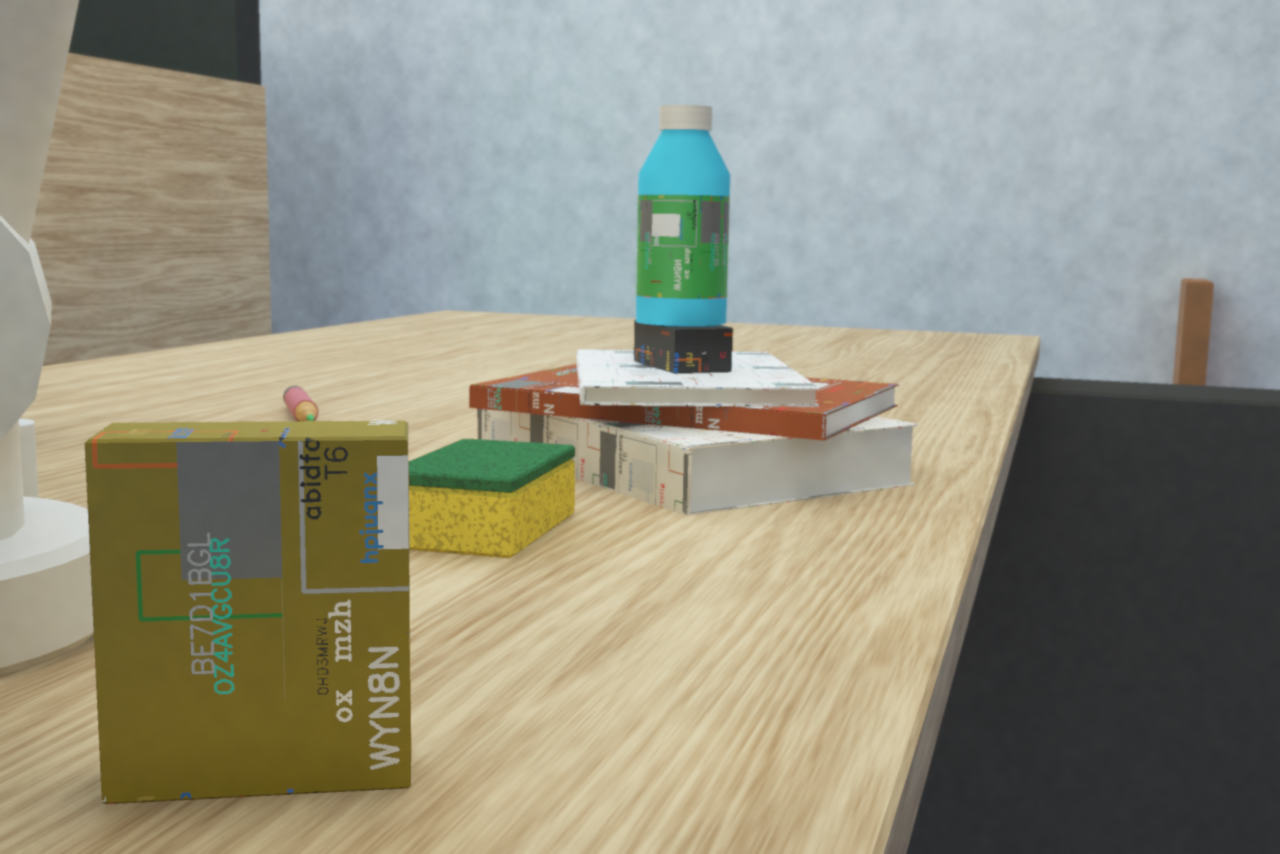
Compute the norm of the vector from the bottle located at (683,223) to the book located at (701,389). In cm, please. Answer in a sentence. Between the bottle located at (683,223) and the book located at (701,389), the distance is 10.5 cm.
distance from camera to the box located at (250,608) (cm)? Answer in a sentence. From the lens, the box located at (250,608) is about 31.9 cm away.
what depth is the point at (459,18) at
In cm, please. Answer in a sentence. The depth at the point at (459,18) is 307.8 cm.
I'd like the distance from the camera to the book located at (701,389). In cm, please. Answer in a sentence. The estimated depth of the book located at (701,389) from the camera is 68.2 cm.
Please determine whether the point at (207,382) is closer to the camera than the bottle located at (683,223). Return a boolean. False
